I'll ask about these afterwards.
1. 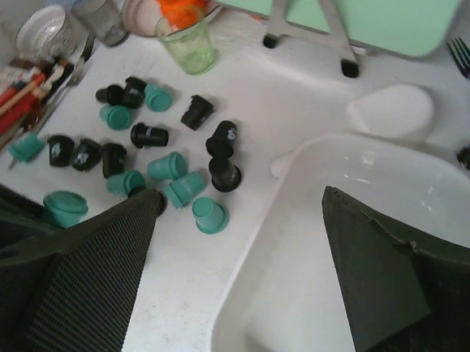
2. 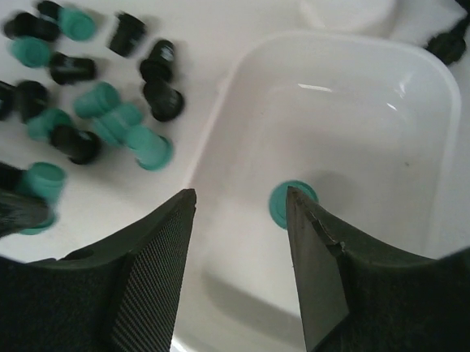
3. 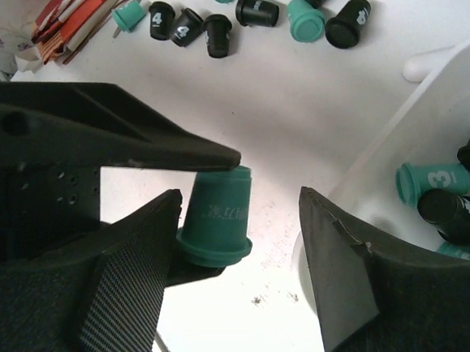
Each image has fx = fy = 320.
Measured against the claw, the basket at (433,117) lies right.
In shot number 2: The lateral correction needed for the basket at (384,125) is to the right.
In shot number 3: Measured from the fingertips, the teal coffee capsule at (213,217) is 0.6 in away.
